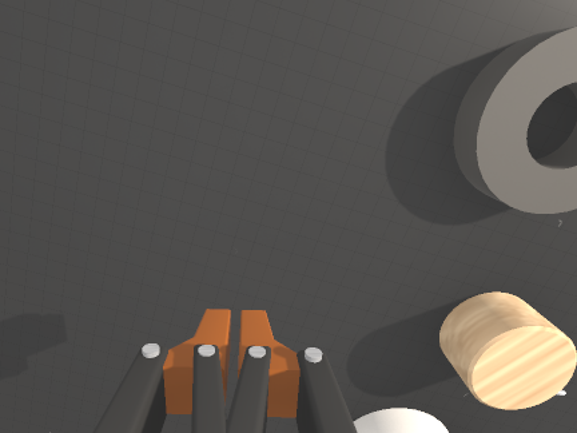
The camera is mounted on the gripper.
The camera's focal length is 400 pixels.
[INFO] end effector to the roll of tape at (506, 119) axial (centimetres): 4.5
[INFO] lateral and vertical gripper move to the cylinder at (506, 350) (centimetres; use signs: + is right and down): (11.8, 3.0)
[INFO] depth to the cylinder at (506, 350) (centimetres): 17.4
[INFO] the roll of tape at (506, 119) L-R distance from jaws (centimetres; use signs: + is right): 10.1
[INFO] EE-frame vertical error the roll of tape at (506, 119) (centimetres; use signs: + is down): -6.6
